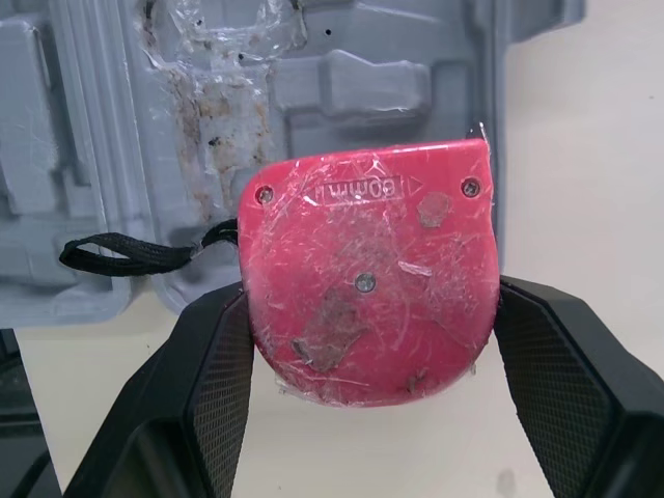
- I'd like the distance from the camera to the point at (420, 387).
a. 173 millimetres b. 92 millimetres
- b
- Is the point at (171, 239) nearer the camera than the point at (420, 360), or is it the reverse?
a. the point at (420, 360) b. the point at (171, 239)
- a
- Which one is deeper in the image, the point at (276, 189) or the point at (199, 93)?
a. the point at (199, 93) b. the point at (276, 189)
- a
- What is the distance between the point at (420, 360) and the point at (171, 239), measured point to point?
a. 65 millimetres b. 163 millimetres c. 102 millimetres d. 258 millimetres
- c
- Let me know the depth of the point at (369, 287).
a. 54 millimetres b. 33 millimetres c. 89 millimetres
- c
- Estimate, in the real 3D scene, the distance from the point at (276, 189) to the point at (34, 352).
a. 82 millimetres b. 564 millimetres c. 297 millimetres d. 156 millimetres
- d
